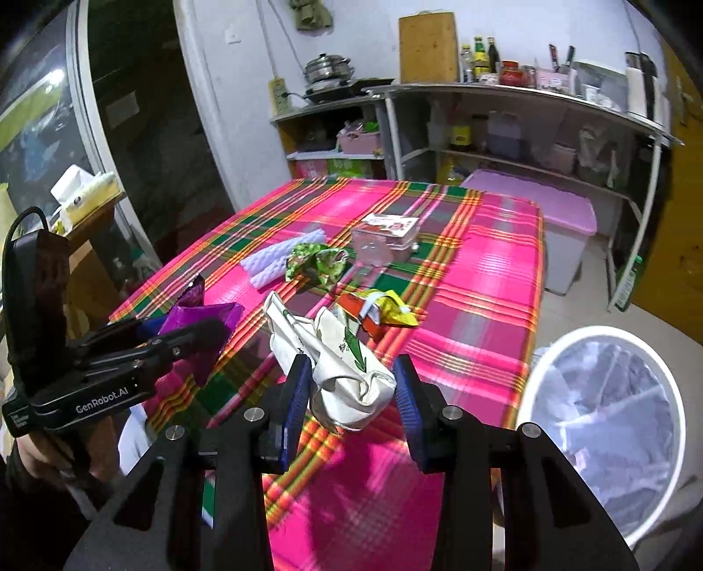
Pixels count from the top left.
Prompt: What is the Euclidean distance between the point at (485,328) and the point at (574,207) in mm? Reply in plain English.
Response: The 3D distance between the point at (485,328) and the point at (574,207) comes to 897 millimetres.

Prompt: With the point at (512,325) as zero, what's the depth of the point at (396,294) in mm? Reply in plain English.
Response: Depth-wise, the point at (396,294) exceeds the point at (512,325) by 62 millimetres.

Prompt: Could you tell me how far apart the point at (343,411) and the point at (481,233) really are in mm? Reply in plain English.
Response: In the real scene, the point at (343,411) and the point at (481,233) are separated by 309 millimetres, point to point.

Prompt: What is the depth value of the point at (282,440) in mm? Reply in plain English.
Response: The point at (282,440) lies at roughly 69 millimetres from the camera.

